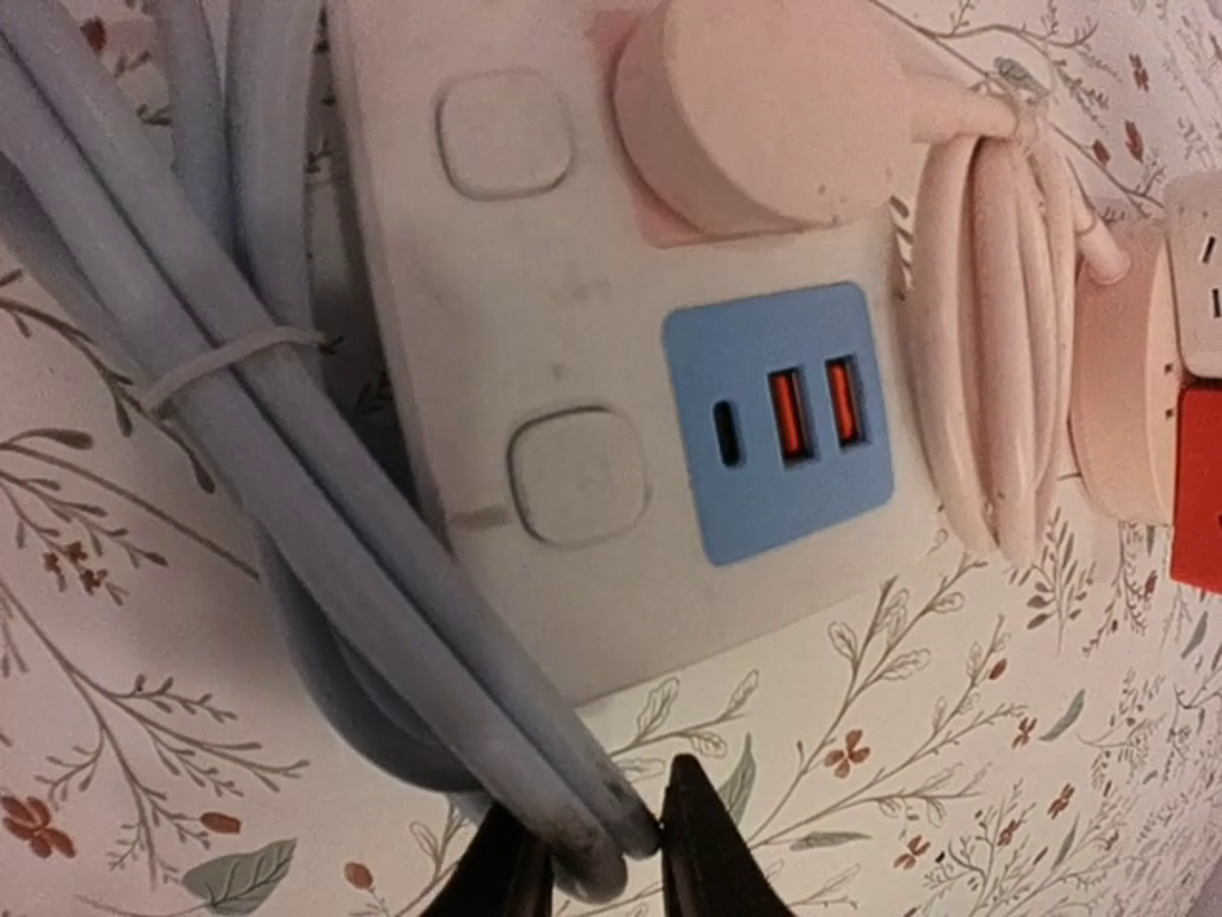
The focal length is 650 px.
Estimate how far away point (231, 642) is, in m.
0.10
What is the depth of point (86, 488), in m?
0.09
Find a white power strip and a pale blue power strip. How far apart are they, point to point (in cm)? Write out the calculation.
White power strip: at (669, 467), depth ~ 8.0 cm
Pale blue power strip: at (760, 501), depth ~ 8.4 cm
Difference across the image ~ 1.4 cm
Depth difference = 8.4 - 8.0 = 0.4 cm
Distance = sqrt(difference across the image**2 + depth difference**2) = sqrt(1.4**2 + 0.4**2) = 1.5 cm
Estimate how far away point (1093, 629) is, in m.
0.18
